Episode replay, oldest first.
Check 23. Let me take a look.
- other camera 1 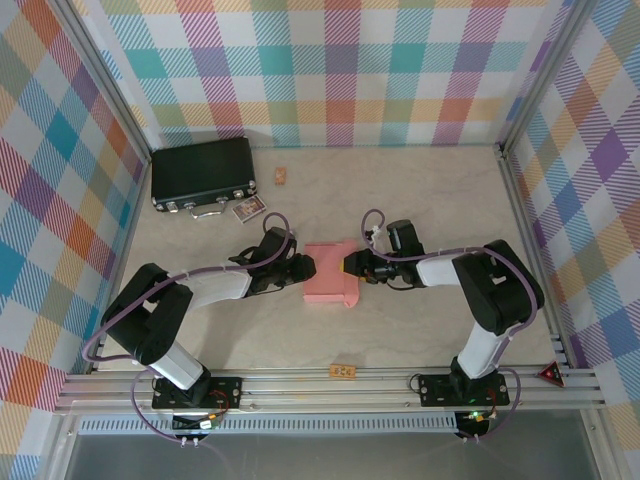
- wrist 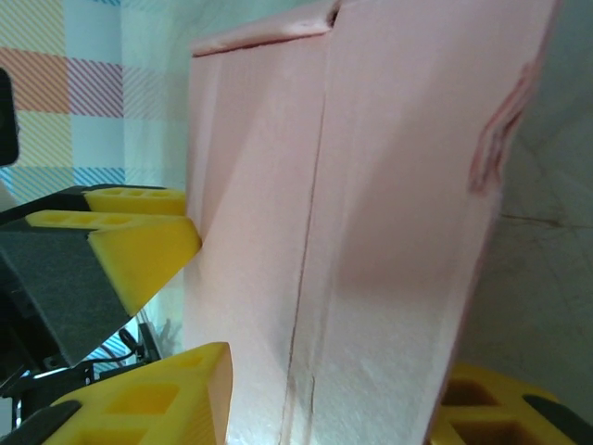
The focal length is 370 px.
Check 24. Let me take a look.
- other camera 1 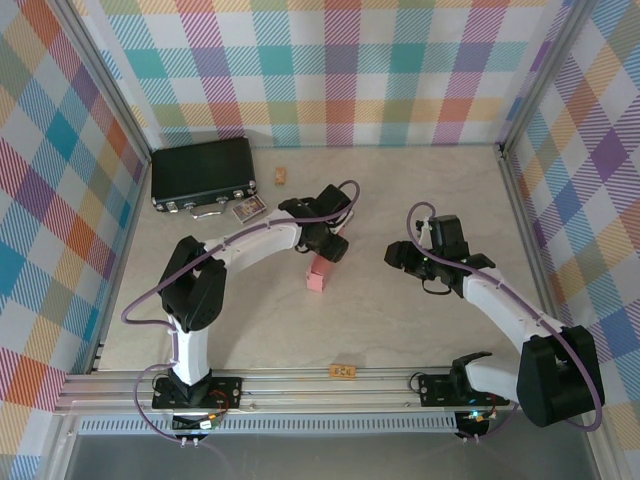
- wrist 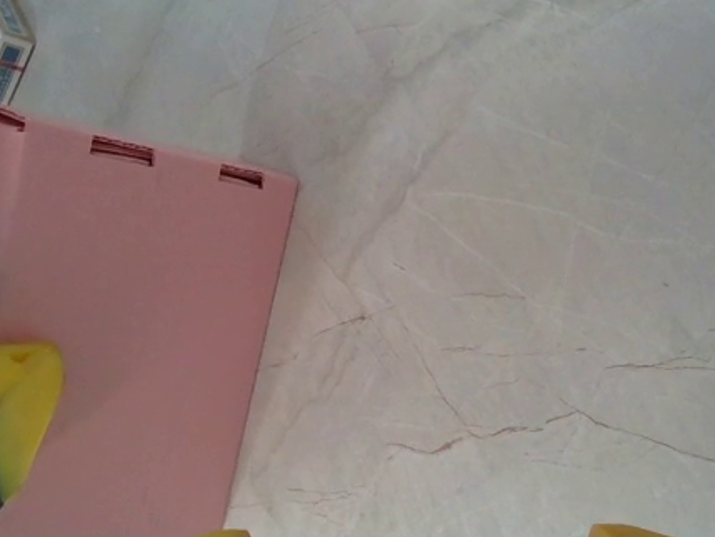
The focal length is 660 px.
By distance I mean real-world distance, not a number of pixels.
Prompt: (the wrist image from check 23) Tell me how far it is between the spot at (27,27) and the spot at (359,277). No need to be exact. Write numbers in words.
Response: Twenty-seven inches.

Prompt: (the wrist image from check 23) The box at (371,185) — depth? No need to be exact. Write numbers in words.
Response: Three inches.

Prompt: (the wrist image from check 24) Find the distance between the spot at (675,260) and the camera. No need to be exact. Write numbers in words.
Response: Six inches.

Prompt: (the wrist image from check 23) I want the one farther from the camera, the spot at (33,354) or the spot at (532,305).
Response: The spot at (33,354).

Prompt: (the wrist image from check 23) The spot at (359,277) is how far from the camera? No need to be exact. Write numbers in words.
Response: Three inches.

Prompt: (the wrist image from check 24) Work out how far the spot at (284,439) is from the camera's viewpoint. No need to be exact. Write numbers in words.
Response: Ten inches.

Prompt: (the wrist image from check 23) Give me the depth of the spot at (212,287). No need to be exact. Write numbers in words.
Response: Six inches.

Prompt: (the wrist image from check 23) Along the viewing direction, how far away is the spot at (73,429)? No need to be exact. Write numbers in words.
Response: Two inches.

